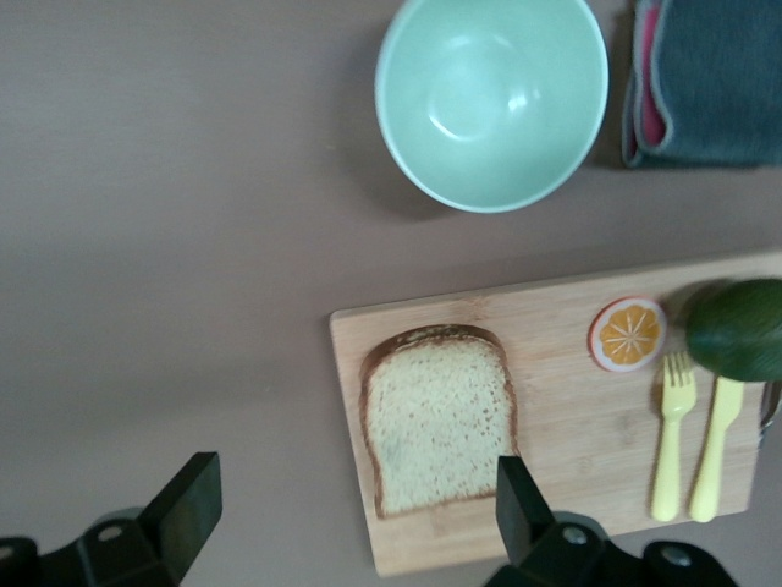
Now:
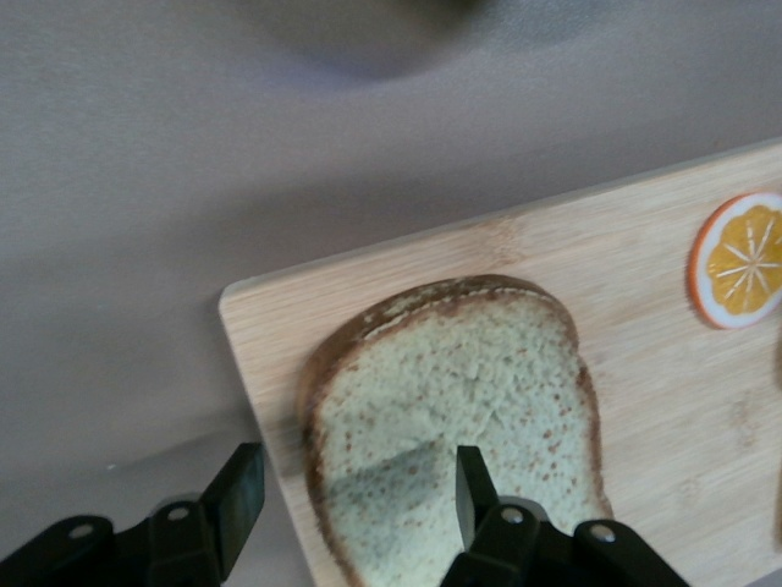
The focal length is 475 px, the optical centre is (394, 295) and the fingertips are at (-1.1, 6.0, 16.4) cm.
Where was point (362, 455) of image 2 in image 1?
[387, 403]
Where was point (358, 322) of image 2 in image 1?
[394, 340]
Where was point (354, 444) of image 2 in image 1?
[384, 397]
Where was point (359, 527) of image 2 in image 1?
[382, 438]
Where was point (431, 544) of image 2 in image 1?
[417, 455]
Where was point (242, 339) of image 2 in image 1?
[339, 339]
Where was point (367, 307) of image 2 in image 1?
[401, 332]
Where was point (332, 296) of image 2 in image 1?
[386, 324]
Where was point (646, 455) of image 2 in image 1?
[556, 436]
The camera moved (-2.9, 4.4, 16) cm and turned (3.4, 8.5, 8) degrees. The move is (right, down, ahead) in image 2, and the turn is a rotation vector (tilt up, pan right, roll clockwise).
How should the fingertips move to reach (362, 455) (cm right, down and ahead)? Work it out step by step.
Same point in image 1: (387, 403)
Lens distortion: small, but the parallax is too slight for a reliable depth
Estimated depth ≈ 15.4 cm
Right of the camera = (x − centre x) × depth / focal length = (362 − 394) × 15.4 / 475 = -1.0 cm
Down from the camera = (y − centre y) × depth / focal length = (455 − 295) × 15.4 / 475 = 5.2 cm
Offset = (right, down, depth) − fingertips = (-1.0, 5.2, 15.4) − (-1.1, 6.0, 16.4) = (0.1, -0.8, -1.0) cm
Between the fingers? yes
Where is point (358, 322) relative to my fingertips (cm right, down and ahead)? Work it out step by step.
Same point in image 1: (394, 340)
Lens distortion: small
Corrected for the turn = (394, 340) rotated by (-3.4, -8.5, -8) degrees = (331, 374)
Shift in y = 374 − 322 = 52 px
Pixels from centre = 374 − 295 = 79 px
Depth = (focal length × move down − pixels from centre × move ahead) / shift = (475 × 4.4 − 79 × 16) / 52 = (2090 − 1264) / 52 = 826 / 52 = 15.9 cm
Right of the camera = (x − centre x) × depth / focal length = (358 − 394) × 15.9 / 475 = -1.2 cm
Down from the camera = (y − centre y) × depth / focal length = (322 − 295) × 15.9 / 475 = 0.9 cm
Offset = (right, down, depth) − fingertips = (-1.2, 0.9, 15.9) − (-1.1, 6.0, 16.4) = (-0.1, -5.1, -0.5) cm
Between the fingers? no
